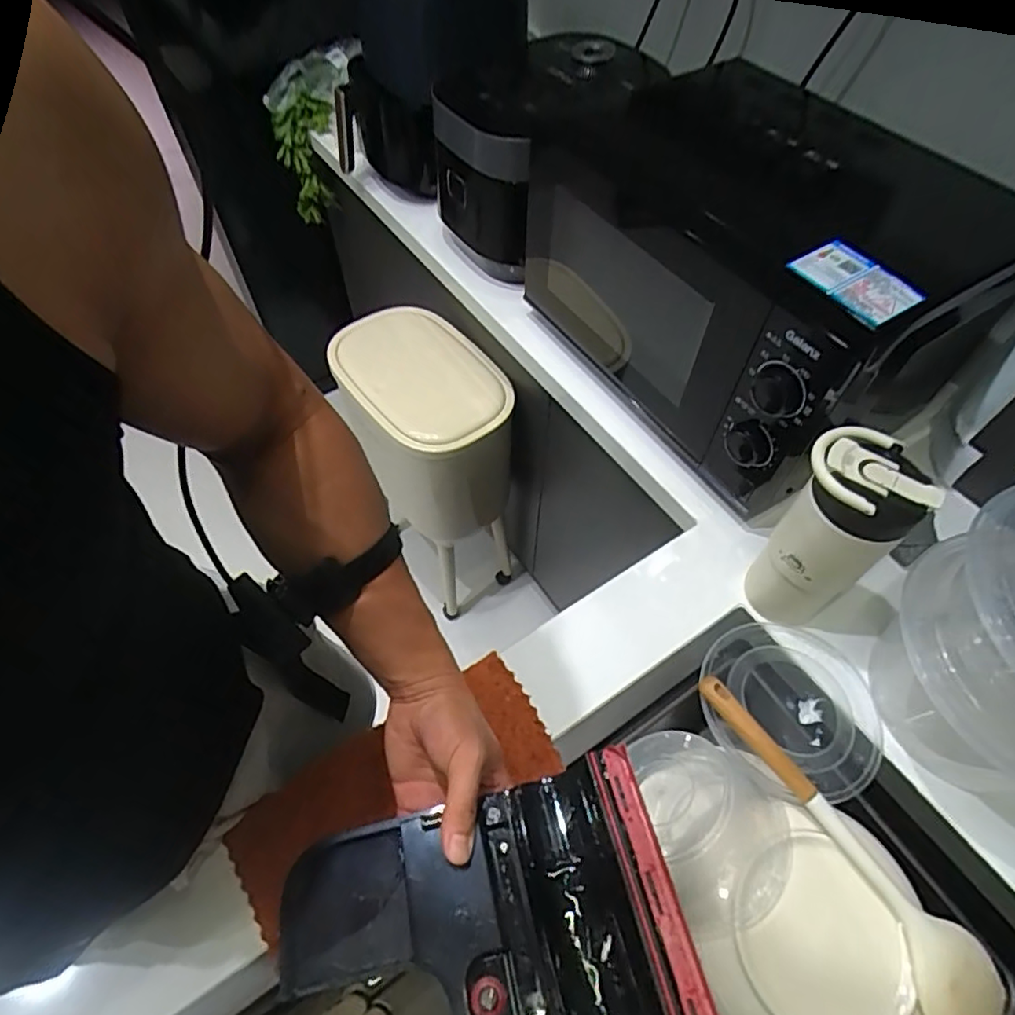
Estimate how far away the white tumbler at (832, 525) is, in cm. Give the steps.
Edges: (744, 594), (902, 448)
Actual span ≈ 19.7 cm
Span in the image = √((902 − 744)² + (594 − 448)²) = 215 px
Focal length ≈ 600 px
Depth = focal length × actual span / span in the image = 600 × 19.7 / 215 = 55.0 cm
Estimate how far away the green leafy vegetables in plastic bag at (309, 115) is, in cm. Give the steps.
Edges: (338, 43), (304, 223)
Actual span ≈ 34.0 cm
Span in the image = √((338 − 304)² + (223 − 43)²) = 183 px
Depth = focal length × actual span / span in the image = 600 × 34.0 / 183 = 111.5 cm
